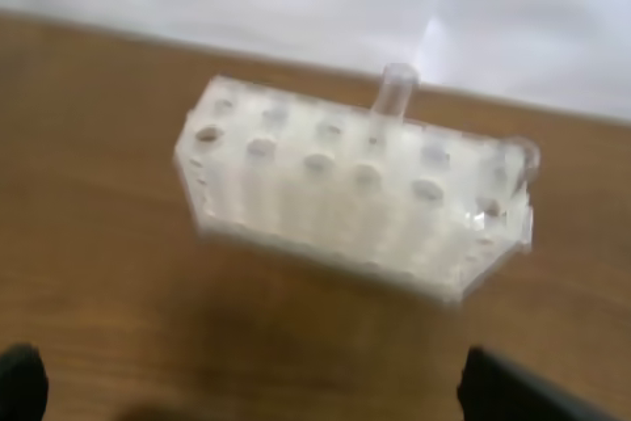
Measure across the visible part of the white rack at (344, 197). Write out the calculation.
Real span: about 18.7 cm
Opposite edges: (188, 114), (533, 215)
Span in the image = sqrt((533 - 188)^2 + (215 - 114)^2) = 359 px
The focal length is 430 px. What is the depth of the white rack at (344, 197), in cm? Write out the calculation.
Depth = focal length * real span / span in the image = 430 * 18.7 / 359 = 22.4 cm
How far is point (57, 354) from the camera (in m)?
0.28
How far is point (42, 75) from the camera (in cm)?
40.0
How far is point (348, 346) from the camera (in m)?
0.27
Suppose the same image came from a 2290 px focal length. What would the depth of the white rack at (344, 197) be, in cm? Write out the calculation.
Depth = focal length * real span / span in the image = 2290 * 18.7 / 359 = 119.3 cm
